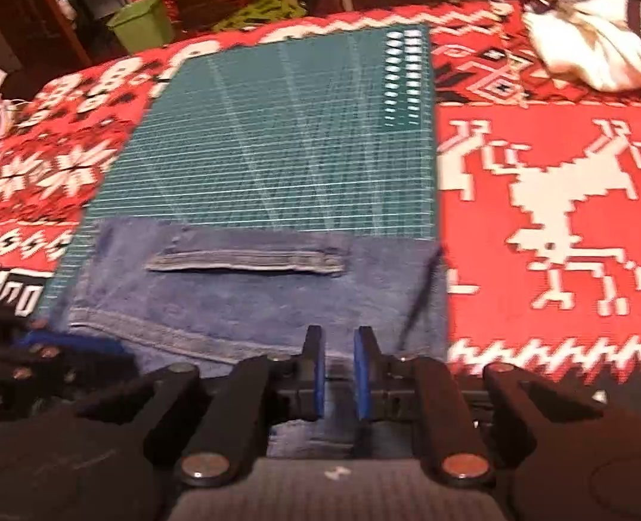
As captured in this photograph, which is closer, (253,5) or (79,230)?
(79,230)

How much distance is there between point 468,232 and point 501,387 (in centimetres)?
19.0

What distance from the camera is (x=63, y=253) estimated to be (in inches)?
13.31

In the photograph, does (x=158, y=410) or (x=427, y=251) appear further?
(x=427, y=251)

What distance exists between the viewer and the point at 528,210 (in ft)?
0.828

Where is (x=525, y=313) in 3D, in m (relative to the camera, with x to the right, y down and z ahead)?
(0.108, 0.029, 0.216)

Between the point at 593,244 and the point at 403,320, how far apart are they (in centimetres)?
12.9

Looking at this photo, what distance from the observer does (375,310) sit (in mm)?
205

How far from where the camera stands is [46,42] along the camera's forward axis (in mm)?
2035

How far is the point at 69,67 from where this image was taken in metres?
2.034

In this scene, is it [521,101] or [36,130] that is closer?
[521,101]

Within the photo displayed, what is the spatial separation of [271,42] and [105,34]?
6.960 ft

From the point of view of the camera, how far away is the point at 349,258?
22.6 centimetres

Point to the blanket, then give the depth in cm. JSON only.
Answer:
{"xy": [622, 206], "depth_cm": 23.3}

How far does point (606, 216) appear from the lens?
233 millimetres

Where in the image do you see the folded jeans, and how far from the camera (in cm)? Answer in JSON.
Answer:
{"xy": [258, 290], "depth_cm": 22.9}

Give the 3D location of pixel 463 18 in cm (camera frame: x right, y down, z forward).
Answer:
(15.6, -26.3, 41.4)

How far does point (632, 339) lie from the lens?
188mm

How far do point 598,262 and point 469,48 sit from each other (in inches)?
10.18
